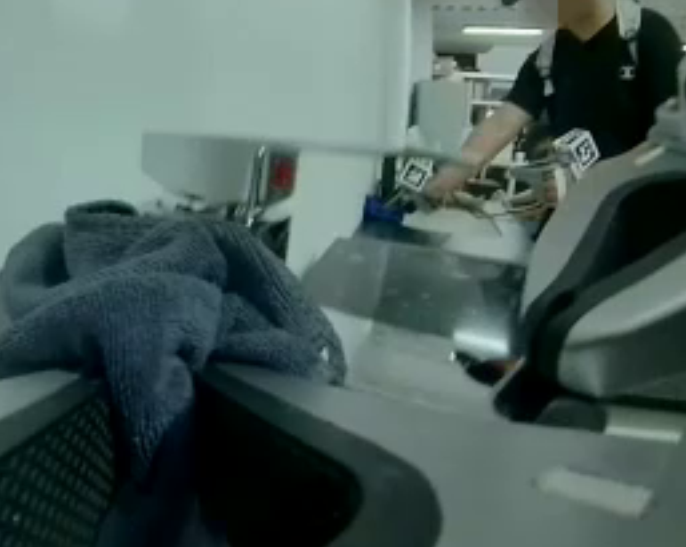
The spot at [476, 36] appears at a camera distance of 5438 mm.
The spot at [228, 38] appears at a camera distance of 224 mm.
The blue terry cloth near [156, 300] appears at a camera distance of 90 mm.
